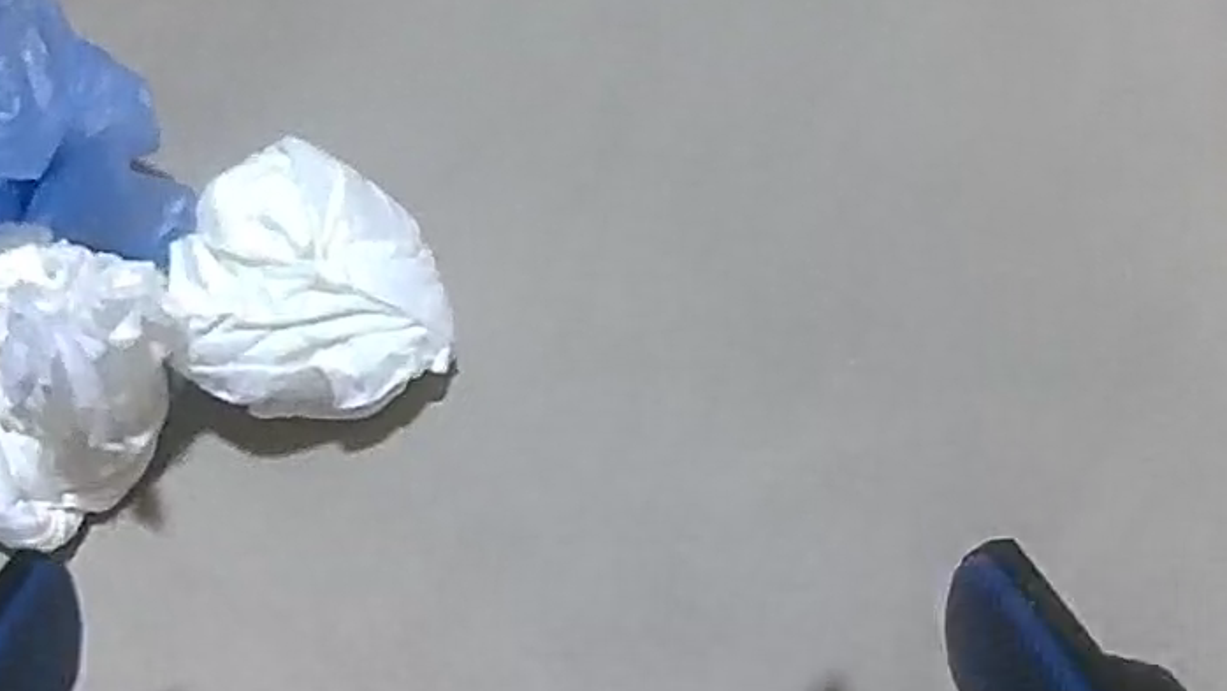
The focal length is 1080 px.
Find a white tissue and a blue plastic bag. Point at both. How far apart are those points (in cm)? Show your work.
White tissue: at (312, 305), depth: about 18.1 cm
Blue plastic bag: at (29, 122), depth: about 18.6 cm
Difference in the image plane: about 6.5 cm
Depth difference = 18.6 - 18.1 = 0.5 cm
Straight-line distance = sqrt(difference in the image plane^2 + depth difference^2) = sqrt(6.5^2 + 0.5^2) = 6.5 cm
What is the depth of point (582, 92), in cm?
27.0
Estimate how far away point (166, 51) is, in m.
0.315
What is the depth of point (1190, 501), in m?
0.164
